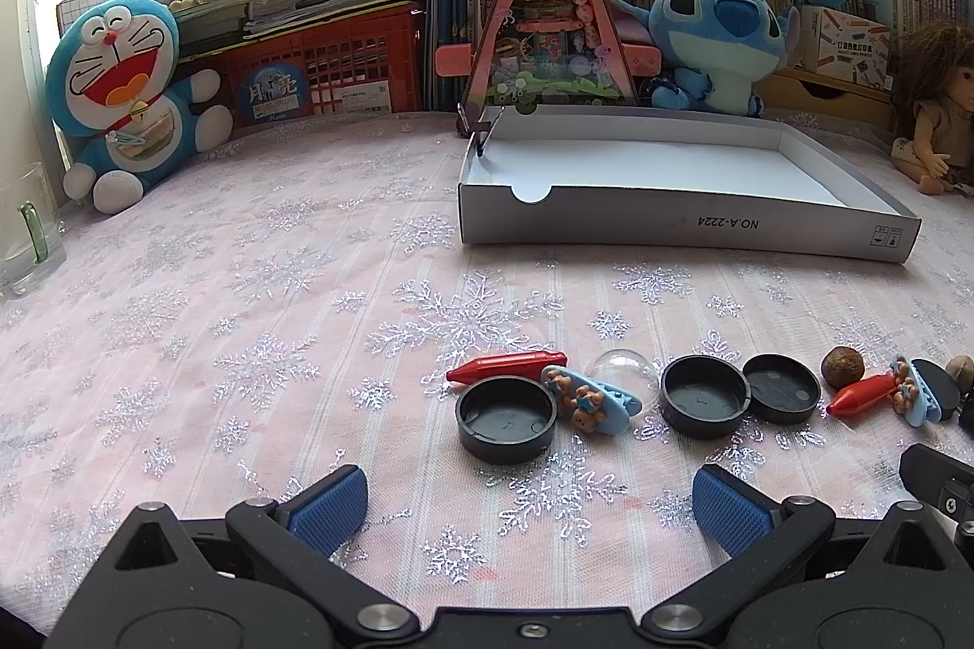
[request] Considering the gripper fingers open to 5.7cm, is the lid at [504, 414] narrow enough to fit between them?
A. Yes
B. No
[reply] A.
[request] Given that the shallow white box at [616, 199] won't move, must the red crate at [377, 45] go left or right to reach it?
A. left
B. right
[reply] B.
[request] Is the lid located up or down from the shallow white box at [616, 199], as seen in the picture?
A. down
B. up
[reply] A.
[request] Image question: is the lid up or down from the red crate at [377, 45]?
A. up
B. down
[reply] B.
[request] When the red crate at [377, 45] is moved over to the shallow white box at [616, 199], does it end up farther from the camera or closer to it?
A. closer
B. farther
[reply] A.
